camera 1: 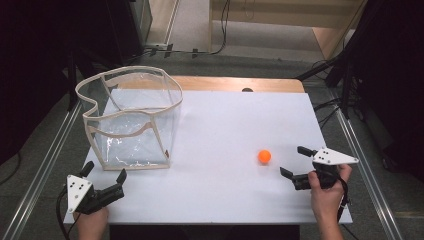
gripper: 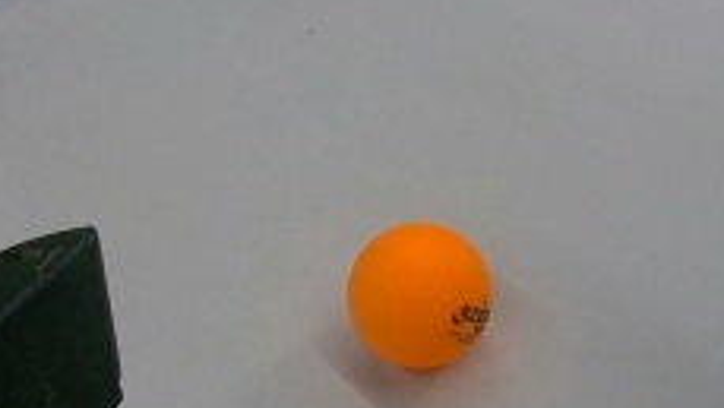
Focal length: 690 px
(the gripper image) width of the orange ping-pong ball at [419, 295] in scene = 3.8 centimetres.
